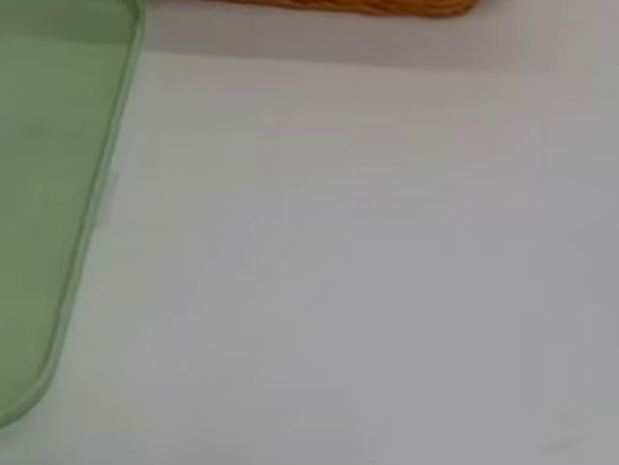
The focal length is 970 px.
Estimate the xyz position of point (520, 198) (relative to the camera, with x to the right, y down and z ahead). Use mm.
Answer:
(96, -16, 451)

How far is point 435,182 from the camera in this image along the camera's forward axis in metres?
0.455

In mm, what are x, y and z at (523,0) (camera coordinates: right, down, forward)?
(118, -128, 536)

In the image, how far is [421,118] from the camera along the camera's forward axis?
47.8 centimetres

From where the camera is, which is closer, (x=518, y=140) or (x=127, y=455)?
(x=127, y=455)

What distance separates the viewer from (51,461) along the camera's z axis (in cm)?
36.7

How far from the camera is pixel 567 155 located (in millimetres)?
469

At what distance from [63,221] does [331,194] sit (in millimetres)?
123

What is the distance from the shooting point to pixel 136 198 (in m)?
0.442

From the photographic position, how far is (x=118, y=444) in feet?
1.220

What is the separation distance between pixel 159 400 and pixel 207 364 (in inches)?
0.95

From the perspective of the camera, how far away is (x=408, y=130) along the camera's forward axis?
47.4 cm

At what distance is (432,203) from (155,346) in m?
0.143

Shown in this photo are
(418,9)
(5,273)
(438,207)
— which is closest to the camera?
(5,273)

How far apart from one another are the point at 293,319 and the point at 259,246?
0.040m

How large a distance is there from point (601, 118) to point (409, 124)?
0.315 feet

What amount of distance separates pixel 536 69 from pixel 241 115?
156mm

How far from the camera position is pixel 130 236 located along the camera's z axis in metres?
0.429

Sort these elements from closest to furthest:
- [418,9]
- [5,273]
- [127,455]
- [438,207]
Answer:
[127,455] < [5,273] < [438,207] < [418,9]

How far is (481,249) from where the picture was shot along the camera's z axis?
0.434 m

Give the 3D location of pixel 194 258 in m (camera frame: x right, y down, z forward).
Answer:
(-0.051, 0.011, 0.424)

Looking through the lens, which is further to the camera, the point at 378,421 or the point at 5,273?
the point at 5,273

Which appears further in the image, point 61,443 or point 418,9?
point 418,9
